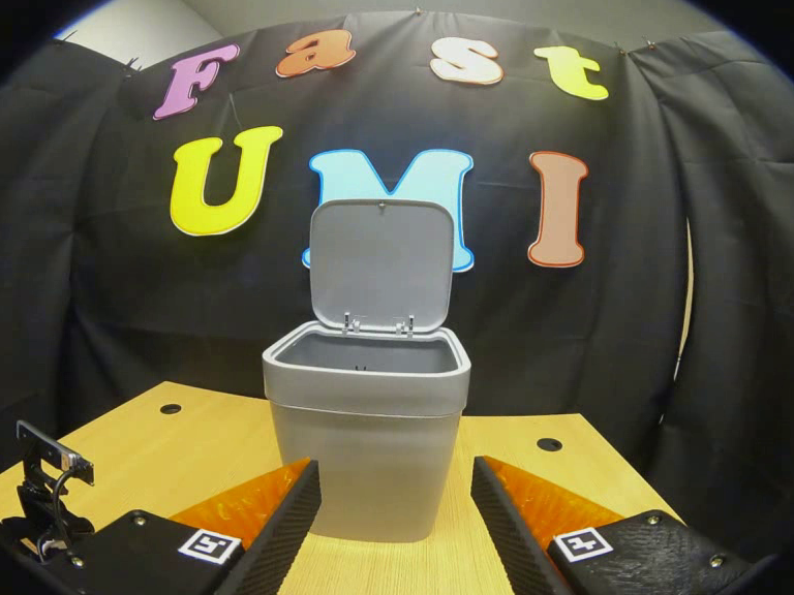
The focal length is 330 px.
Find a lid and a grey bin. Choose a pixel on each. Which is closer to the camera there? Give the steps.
Lid: pixel (380, 240), depth ≈ 41.7 cm
Grey bin: pixel (354, 426), depth ≈ 27.8 cm
Compare the depths: 27.8 < 41.7
Answer: grey bin
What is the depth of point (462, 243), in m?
0.628
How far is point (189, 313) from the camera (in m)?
0.686
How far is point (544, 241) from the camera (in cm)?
63.2
